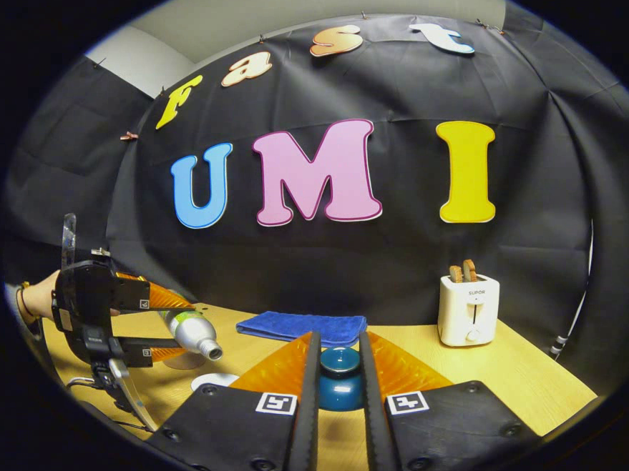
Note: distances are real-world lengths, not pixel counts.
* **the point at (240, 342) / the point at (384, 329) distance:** 425 millimeters
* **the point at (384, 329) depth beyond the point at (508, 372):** 400 millimeters
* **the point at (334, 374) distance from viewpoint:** 96 millimeters
